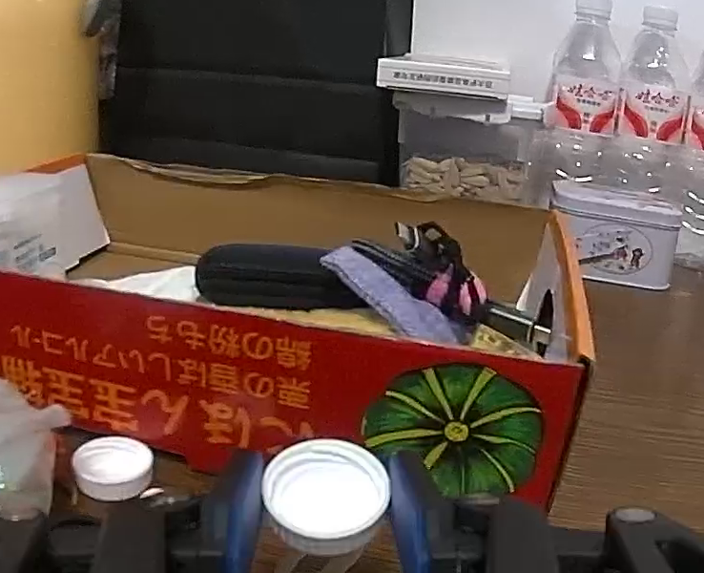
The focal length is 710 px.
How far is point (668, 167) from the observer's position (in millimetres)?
569

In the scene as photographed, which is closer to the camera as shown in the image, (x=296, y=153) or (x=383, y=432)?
(x=383, y=432)

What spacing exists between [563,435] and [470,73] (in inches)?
13.29

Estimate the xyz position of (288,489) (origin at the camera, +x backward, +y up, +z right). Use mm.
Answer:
(-126, -37, -12)

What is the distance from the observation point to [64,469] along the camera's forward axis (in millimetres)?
245

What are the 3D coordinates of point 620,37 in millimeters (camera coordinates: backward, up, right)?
(-590, 227, 247)

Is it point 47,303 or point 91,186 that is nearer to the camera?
point 47,303

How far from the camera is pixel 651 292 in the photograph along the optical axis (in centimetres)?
51.8

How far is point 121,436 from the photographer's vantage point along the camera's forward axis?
258 mm

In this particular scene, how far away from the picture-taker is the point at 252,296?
10.80 inches

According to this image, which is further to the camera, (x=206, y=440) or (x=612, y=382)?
(x=612, y=382)

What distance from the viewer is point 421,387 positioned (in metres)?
0.220

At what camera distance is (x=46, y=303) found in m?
0.243

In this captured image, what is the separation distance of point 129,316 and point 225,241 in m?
0.236

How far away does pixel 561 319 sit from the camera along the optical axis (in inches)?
10.80

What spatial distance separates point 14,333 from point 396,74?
0.340m

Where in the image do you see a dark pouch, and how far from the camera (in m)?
(286,275), 0.269 m

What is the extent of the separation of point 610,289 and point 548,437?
0.331 metres
